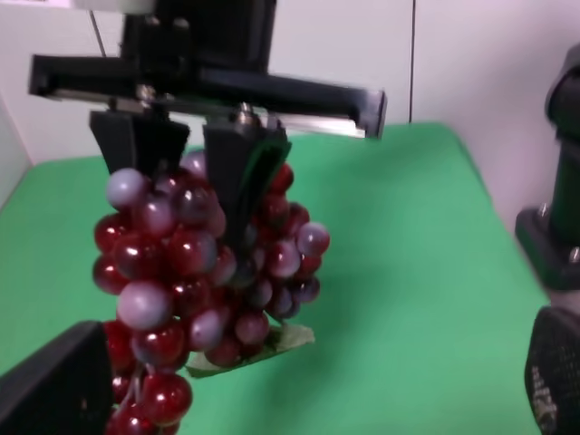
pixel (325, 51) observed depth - 66.8 cm.
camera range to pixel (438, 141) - 61.0 cm.
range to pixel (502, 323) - 39.1 cm.
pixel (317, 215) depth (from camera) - 52.2 cm.
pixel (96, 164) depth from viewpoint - 64.3 cm.
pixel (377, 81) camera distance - 67.9 cm.
